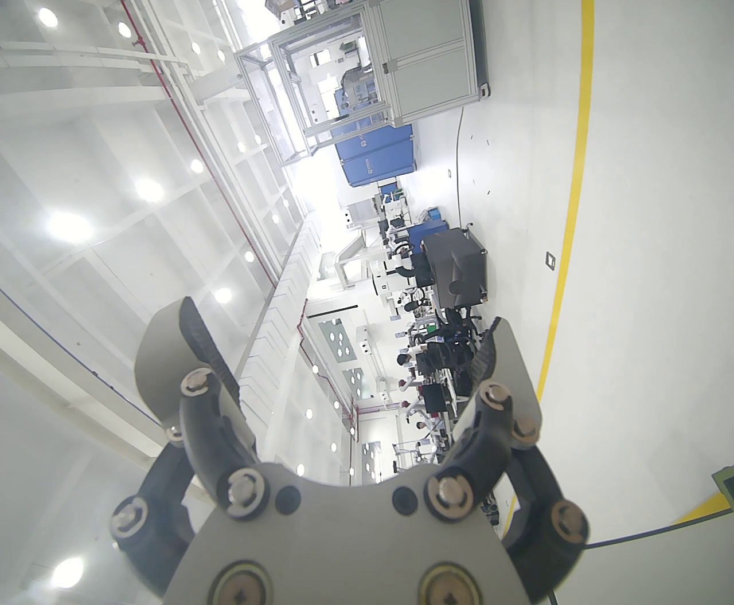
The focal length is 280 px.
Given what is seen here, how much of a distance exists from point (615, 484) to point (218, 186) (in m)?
6.78

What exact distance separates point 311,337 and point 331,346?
580mm

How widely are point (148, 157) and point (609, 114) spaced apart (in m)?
5.63

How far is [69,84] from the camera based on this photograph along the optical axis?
9.165 ft

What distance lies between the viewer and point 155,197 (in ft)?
13.52

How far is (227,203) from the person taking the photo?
5629 mm

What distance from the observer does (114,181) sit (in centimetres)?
359.5

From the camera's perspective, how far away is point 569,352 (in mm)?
1698

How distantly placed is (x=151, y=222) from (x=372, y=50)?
154.33 inches

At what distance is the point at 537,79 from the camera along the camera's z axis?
134.6 centimetres

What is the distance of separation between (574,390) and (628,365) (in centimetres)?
63.5

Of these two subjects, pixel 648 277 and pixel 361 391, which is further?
pixel 361 391

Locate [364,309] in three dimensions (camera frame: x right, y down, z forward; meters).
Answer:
(0.302, 0.105, 6.581)

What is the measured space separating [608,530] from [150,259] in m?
5.62

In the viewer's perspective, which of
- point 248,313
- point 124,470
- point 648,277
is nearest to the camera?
point 648,277

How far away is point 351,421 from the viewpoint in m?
8.09

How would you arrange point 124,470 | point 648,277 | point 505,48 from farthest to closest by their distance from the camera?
point 124,470 → point 505,48 → point 648,277

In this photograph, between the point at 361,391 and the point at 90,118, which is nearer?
the point at 90,118

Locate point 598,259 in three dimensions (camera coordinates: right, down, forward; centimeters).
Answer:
(118.3, -21.9, 126.1)

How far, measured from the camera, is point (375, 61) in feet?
5.94

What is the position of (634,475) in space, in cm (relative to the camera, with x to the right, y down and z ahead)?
(145.2, 87.5, 127.0)

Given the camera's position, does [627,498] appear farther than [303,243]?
No

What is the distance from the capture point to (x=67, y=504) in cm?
246.3
